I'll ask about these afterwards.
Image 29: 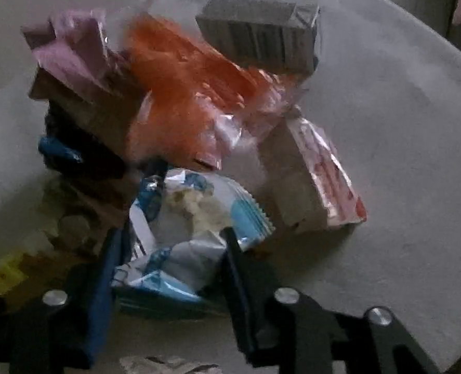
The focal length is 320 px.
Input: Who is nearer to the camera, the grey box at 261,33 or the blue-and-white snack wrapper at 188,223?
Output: The blue-and-white snack wrapper
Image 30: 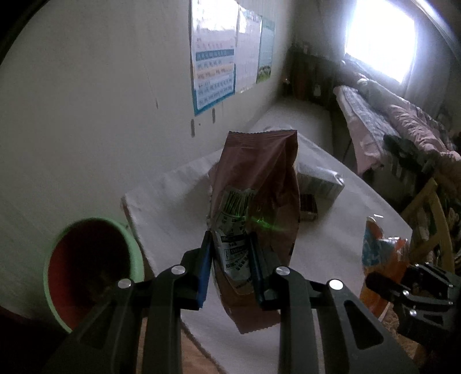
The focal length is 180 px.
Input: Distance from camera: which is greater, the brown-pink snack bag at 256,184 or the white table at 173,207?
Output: The white table
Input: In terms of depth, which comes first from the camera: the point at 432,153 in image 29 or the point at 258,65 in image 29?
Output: The point at 432,153 in image 29
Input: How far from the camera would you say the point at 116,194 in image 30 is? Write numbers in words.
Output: Forty-seven centimetres
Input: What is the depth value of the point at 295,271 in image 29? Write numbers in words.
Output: Twenty centimetres
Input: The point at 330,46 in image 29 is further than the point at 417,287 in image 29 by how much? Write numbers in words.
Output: Ten centimetres
